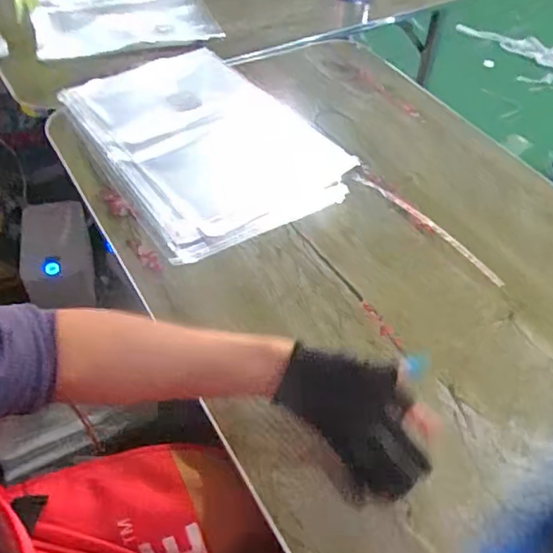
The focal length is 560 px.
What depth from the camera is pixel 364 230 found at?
713 mm

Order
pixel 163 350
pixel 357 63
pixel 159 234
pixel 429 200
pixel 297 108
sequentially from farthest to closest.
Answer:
pixel 357 63 → pixel 297 108 → pixel 429 200 → pixel 159 234 → pixel 163 350

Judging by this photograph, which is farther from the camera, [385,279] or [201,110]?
[201,110]

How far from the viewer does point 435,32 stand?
146.2 centimetres

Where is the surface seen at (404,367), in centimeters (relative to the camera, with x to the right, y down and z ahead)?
(11.2, 8.0, 48.6)

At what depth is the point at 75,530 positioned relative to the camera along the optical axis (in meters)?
0.492

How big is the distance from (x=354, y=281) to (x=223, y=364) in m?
0.233

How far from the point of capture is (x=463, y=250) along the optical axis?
27.73 inches

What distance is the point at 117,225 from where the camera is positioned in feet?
2.293

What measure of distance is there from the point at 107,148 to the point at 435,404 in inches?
21.46

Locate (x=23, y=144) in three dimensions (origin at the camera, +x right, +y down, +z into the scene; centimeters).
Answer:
(-52.2, -27.2, 114.8)

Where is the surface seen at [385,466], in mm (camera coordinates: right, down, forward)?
(99, 173, 504)

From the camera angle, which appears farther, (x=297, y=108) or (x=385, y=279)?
(x=297, y=108)

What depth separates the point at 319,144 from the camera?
822 millimetres

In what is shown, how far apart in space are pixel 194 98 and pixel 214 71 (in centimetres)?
5.9

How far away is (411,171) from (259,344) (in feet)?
1.478

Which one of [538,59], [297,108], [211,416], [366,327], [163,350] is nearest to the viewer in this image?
[163,350]

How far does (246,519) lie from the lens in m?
0.552

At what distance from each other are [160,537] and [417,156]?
0.612m

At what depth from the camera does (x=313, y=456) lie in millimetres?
511

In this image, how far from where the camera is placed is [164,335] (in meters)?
0.470

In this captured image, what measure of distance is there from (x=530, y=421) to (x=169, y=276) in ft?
1.371

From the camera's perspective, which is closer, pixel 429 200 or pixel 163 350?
pixel 163 350
